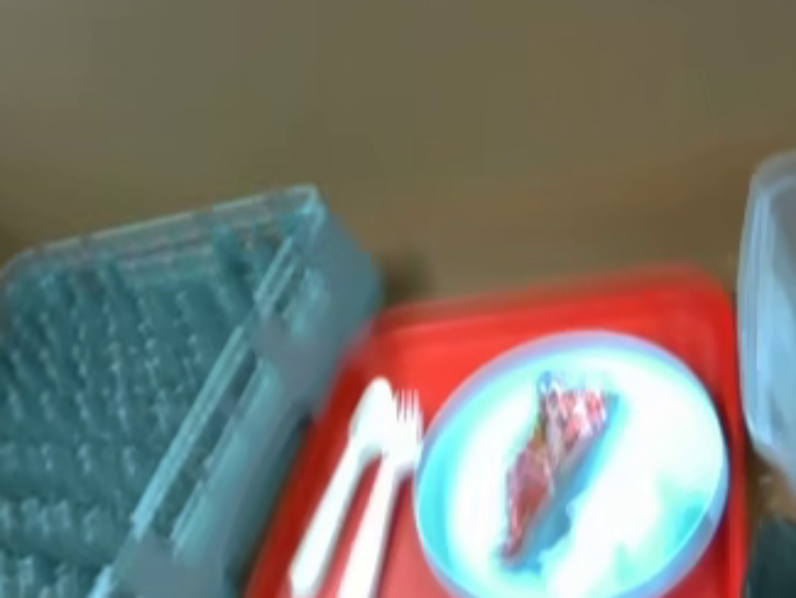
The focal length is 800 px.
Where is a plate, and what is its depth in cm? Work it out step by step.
Pixel: (640, 510)
Edges: (418, 521), (722, 445)
Apparent size = sqrt((722 - 418)**2 + (521 - 445)**2) = 313 px
Physical size ~ 18.0 cm
Depth = focal length * physical size / apparent size = 800 * 18.0 / 313 = 46.0 cm
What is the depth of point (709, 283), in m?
0.51
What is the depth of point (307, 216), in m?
0.68
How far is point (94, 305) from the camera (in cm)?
84.8
